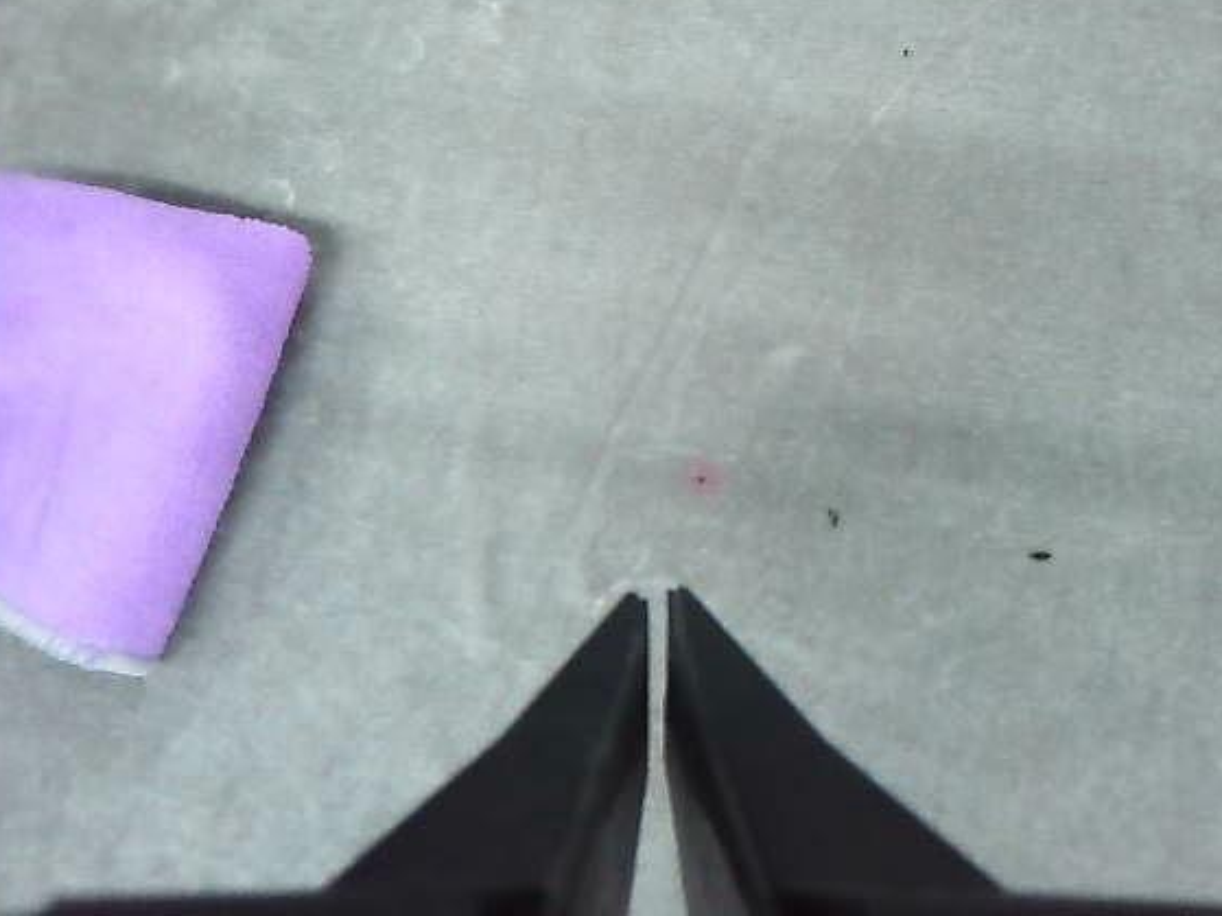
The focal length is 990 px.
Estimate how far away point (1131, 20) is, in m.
0.292
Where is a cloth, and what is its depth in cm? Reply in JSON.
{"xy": [114, 324], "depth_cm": 27.8}
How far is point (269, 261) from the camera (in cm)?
27.6
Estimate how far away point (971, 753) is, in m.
0.247
